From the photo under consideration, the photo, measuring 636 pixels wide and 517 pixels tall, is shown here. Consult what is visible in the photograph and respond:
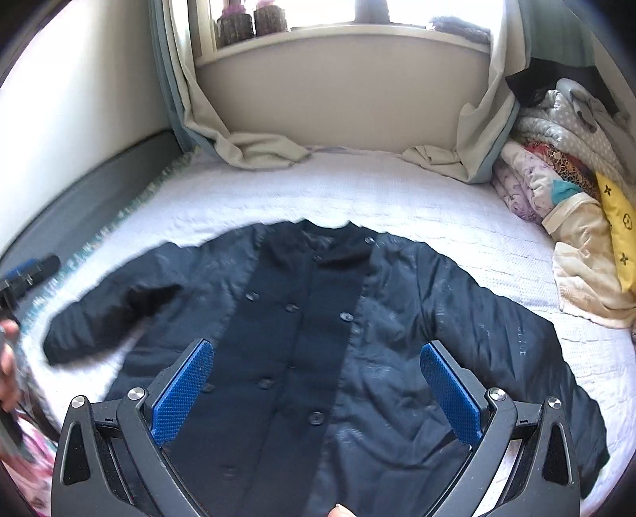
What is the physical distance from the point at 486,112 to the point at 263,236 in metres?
0.80

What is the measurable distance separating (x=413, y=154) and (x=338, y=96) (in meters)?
0.35

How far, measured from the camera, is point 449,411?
75 mm

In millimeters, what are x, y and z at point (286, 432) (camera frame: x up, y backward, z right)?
(-175, -225, -31)

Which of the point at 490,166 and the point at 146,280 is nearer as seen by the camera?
the point at 146,280

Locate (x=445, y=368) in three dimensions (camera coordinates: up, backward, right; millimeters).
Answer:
(-39, -84, 53)

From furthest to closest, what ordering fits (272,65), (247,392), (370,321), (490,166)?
(272,65) > (490,166) > (370,321) > (247,392)

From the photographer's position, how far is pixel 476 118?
1.848 feet

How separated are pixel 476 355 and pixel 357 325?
0.17m

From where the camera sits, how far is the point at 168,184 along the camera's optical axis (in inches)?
33.33

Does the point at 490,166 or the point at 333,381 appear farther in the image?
the point at 490,166

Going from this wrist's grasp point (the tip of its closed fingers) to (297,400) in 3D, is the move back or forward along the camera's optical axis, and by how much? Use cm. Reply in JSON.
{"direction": "forward", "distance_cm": 12.5}

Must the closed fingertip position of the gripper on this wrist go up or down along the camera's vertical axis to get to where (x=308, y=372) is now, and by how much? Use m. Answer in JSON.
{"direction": "down", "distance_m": 0.087}

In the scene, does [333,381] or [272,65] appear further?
[272,65]

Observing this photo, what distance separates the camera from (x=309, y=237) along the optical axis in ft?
1.56

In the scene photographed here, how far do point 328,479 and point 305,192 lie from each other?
0.63 meters

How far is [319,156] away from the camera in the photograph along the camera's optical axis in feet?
2.76

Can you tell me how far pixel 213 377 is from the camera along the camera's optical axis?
276mm

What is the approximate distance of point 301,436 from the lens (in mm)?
221

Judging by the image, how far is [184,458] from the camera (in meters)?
0.19

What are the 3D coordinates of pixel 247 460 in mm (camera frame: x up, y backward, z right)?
(-202, -198, -73)

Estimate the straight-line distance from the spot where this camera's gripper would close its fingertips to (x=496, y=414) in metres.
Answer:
0.10

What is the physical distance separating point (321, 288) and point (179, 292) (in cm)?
23.7

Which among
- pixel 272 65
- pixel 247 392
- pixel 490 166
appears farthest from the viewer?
pixel 272 65

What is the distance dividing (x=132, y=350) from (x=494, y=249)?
0.69m

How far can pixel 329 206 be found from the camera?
1.918 feet

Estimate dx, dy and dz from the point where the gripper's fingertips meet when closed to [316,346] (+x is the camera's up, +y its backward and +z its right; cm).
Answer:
(-6.2, -18.3, 0.1)
